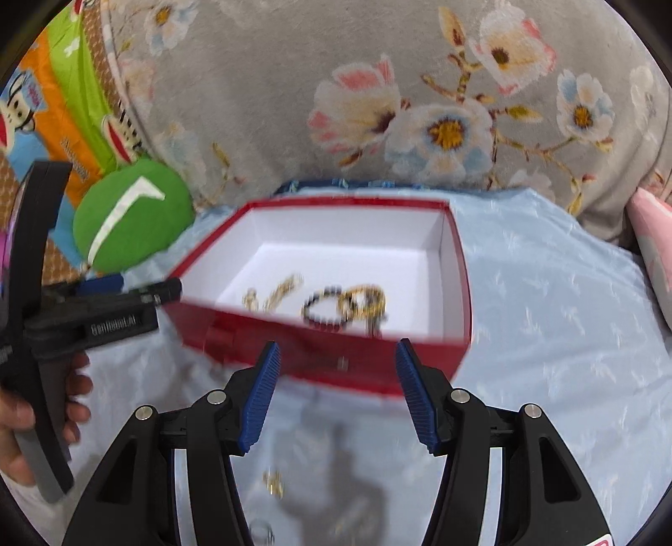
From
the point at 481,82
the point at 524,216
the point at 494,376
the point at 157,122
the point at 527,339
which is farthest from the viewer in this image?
the point at 157,122

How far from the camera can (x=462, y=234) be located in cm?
40.0

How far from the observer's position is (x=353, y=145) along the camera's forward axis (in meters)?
0.453

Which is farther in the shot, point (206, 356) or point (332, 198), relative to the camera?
point (332, 198)

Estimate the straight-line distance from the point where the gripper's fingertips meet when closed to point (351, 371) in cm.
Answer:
9.9

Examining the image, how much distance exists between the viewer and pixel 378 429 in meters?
0.203

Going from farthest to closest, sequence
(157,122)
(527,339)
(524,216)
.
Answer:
(157,122), (524,216), (527,339)

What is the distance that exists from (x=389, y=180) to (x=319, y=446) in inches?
18.89

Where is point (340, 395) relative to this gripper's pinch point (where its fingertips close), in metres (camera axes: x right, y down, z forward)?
(0.001, 0.071, 0.105)

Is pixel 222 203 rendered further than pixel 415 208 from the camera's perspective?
Yes

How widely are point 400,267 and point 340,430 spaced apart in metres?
0.244

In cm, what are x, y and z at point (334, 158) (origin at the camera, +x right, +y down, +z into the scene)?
(-0.6, -24.9, 48.3)

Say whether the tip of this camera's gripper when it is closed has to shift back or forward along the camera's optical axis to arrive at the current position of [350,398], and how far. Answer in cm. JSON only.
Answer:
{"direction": "forward", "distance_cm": 10.1}

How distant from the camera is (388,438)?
0.637 feet

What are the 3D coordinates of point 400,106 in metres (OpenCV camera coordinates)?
(0.111, -0.309, 0.374)

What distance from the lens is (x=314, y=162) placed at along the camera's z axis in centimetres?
49.9

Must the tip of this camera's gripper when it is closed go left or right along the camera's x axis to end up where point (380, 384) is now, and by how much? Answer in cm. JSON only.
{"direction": "right", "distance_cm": 3.8}

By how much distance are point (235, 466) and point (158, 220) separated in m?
0.600

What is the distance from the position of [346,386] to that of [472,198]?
16.36 inches

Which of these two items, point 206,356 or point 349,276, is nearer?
point 206,356

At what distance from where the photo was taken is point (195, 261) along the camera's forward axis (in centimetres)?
31.6

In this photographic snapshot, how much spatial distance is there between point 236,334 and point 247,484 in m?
0.144

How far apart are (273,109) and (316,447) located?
0.530 m

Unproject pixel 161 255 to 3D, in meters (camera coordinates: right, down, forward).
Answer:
(-0.423, -0.066, 0.523)

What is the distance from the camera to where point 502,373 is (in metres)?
0.224

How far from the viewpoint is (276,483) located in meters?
0.169

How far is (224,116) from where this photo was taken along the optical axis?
16.68 inches
